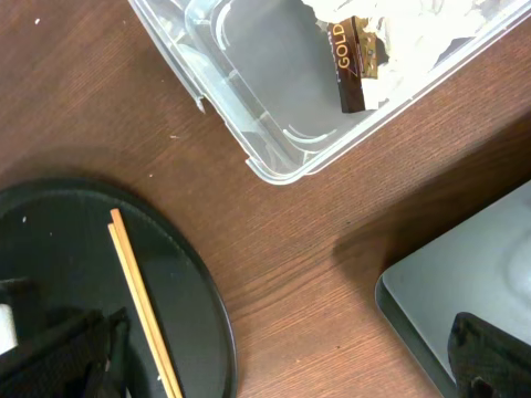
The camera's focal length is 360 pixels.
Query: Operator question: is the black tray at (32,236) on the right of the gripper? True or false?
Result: false
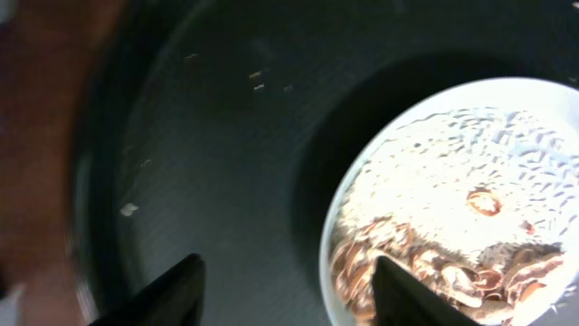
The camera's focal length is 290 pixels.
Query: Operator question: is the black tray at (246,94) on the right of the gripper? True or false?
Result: false
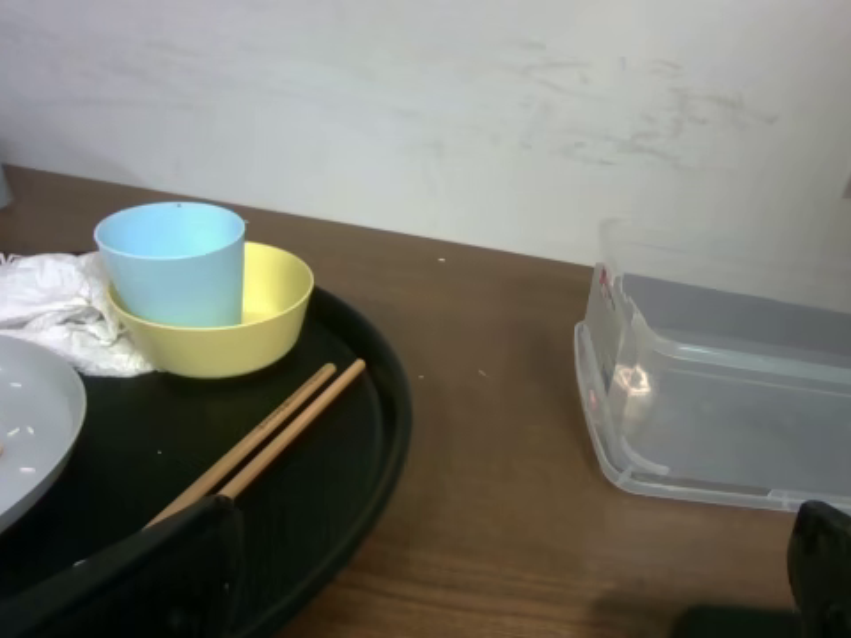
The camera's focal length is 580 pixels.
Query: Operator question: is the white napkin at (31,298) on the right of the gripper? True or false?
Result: false
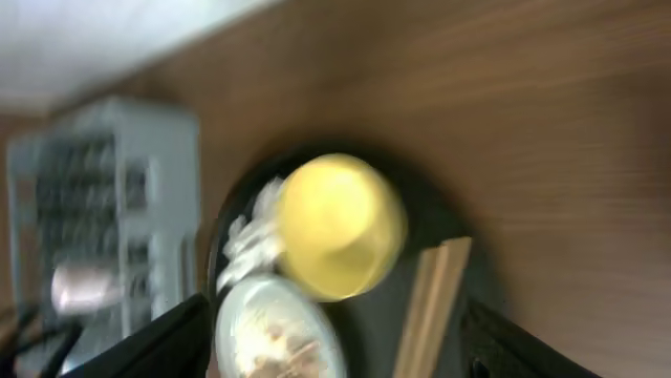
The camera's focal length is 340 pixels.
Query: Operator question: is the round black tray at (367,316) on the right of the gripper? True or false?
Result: true
